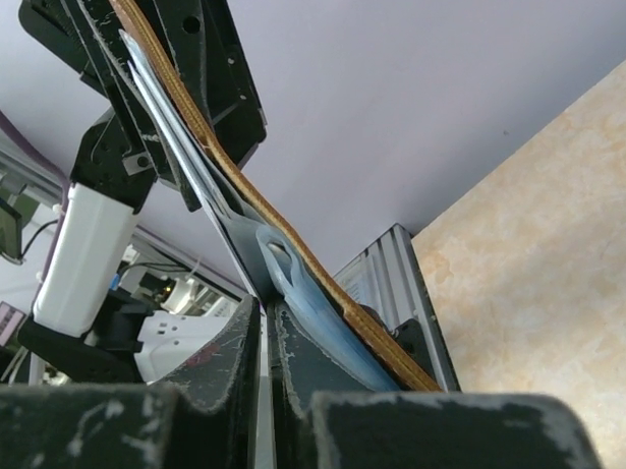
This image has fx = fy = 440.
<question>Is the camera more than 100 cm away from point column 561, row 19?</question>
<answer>no</answer>
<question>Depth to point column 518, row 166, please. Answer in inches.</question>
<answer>23.9 in or so.</answer>
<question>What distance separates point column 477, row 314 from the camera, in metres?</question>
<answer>Roughly 0.522 m.</answer>
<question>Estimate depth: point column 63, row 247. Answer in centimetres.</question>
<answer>It's 36.5 cm away.</answer>
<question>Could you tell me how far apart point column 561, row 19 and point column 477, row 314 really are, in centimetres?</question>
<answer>Somewhere around 39.0 cm.</answer>
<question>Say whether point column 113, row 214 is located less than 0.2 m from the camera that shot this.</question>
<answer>no</answer>
